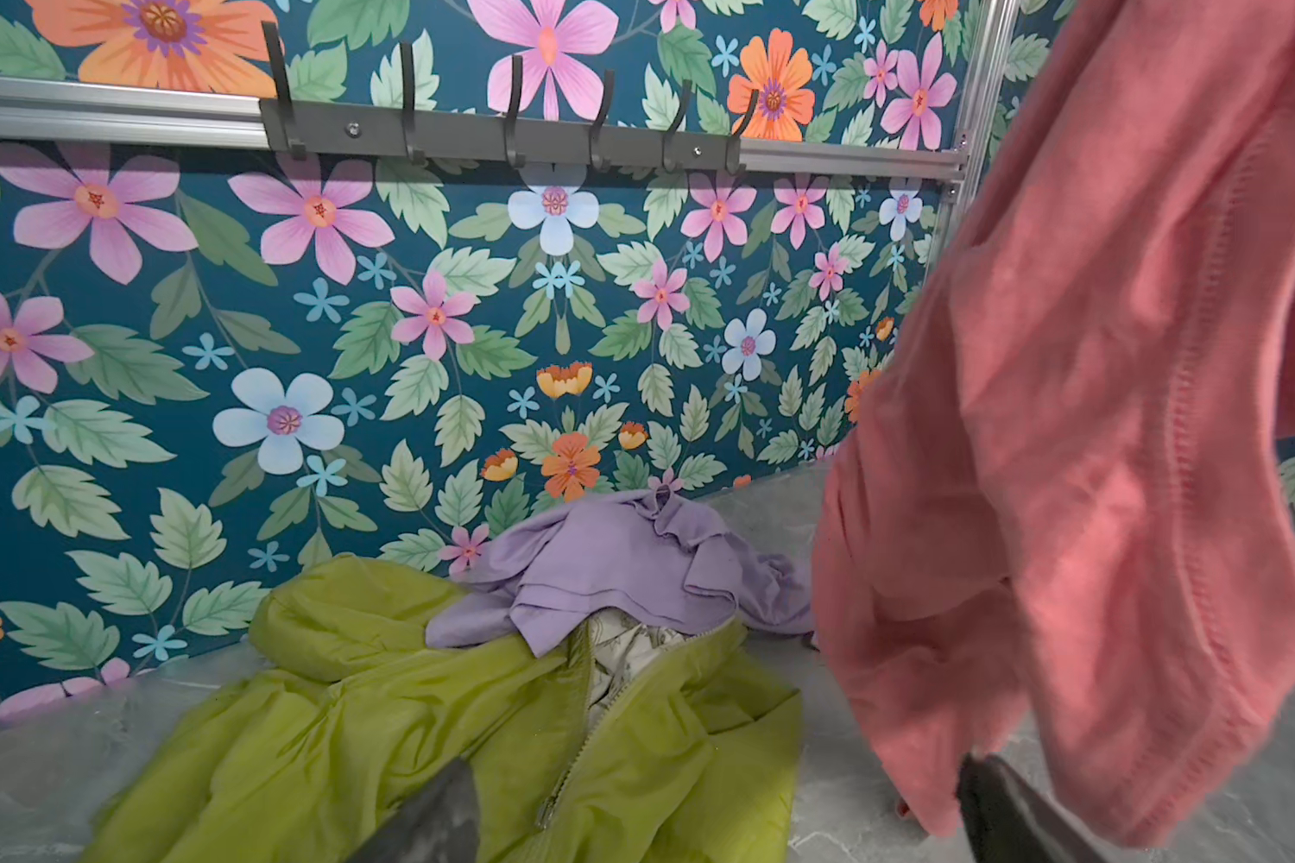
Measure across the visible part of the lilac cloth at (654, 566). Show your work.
True span ~ 30.3 cm
Edge pixels: (461, 583), (782, 556)
Span in pixels = sqrt((782 - 461)**2 + (583 - 556)**2) = 322 px
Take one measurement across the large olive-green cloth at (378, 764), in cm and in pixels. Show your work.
True span ~ 41.9 cm
Edge pixels: (152, 764), (795, 764)
Span in pixels = 795 - 152 = 643 px
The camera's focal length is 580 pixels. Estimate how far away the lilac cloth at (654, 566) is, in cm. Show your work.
Distance = focal length * true span / span in pixels = 580 * 30.3 / 322 = 54.6 cm
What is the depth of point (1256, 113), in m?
0.152
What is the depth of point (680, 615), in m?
0.489
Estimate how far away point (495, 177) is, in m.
0.515
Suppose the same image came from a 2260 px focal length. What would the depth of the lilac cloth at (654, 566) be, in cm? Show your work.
Distance = focal length * true span / span in pixels = 2260 * 30.3 / 322 = 212.7 cm
